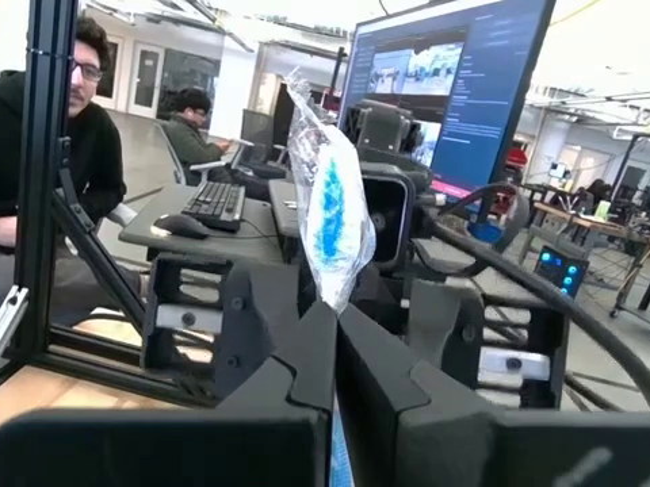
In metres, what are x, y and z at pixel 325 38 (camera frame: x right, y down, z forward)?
(-0.003, -2.429, 5.204)

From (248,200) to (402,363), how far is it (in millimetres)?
1300

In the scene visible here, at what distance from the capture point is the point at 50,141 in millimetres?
451

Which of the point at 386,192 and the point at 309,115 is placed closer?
the point at 309,115

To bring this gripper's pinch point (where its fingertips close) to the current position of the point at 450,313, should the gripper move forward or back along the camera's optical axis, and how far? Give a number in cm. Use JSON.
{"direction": "forward", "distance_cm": 6.2}

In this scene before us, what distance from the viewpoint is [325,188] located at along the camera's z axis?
127 mm

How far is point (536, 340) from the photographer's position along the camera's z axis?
0.653ft

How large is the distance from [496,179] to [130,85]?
534.9 centimetres

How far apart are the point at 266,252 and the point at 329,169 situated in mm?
838

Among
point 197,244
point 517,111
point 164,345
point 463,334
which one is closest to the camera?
point 463,334

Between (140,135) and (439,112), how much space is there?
510.4 cm

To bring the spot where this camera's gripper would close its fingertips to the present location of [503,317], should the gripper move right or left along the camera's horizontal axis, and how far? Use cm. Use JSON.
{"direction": "right", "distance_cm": 7.6}

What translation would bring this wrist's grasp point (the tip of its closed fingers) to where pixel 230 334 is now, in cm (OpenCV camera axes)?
(-4.0, 1.8, 6.6)

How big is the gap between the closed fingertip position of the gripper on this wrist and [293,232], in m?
0.81

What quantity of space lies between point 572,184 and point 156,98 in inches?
196.68

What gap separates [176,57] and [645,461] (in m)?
5.82

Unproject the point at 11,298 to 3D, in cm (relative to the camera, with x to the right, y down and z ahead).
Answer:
(-37.3, 6.5, 49.0)

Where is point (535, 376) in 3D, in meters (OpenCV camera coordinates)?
(0.089, 0.057, 0.194)

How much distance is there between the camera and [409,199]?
20.4 centimetres

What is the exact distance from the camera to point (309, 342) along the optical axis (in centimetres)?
8.1

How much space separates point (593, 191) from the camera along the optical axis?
5182 millimetres

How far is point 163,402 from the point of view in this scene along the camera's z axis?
0.53m

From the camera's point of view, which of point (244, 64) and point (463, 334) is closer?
point (463, 334)

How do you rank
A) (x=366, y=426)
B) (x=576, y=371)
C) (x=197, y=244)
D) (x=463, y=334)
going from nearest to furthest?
(x=366, y=426) < (x=463, y=334) < (x=197, y=244) < (x=576, y=371)

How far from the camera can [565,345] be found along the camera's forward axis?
193mm

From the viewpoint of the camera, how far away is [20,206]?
0.47m

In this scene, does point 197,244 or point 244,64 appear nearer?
point 197,244
